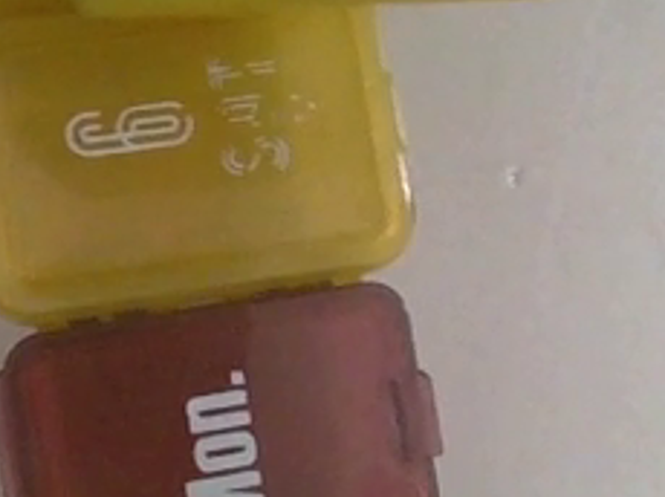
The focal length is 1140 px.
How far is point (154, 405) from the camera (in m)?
0.105
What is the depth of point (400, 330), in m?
0.106
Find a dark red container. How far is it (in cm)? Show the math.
Location: (209, 463)
Edges: (9, 494), (435, 427)
Span in the image = sqrt((435 - 9)^2 + (494 - 427)^2) = 431 px
Actual span ≈ 4.0 cm
Distance from the camera = focal length * actual span / span in the image = 1140 * 4.0 / 431 = 10.6 cm
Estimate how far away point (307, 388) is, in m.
0.106
